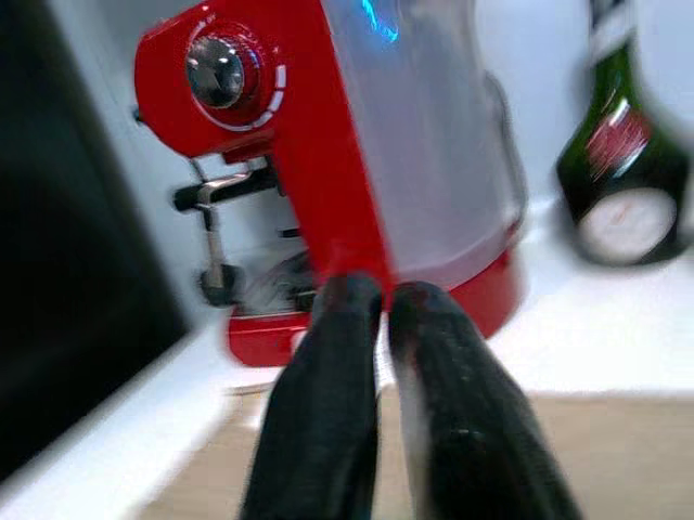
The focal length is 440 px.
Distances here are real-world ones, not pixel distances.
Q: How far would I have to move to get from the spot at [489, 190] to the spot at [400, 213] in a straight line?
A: The segment joining the spot at [489, 190] and the spot at [400, 213] has a length of 0.079 m.
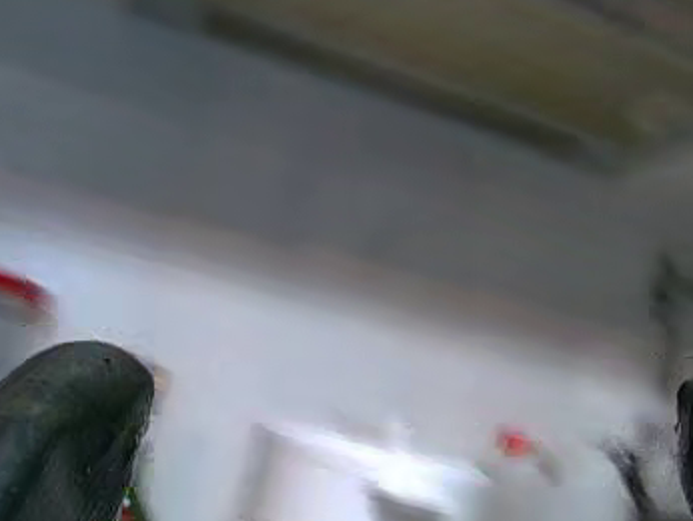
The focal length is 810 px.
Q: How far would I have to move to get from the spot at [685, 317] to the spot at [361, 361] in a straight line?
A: The segment joining the spot at [685, 317] and the spot at [361, 361] has a length of 0.401 m.
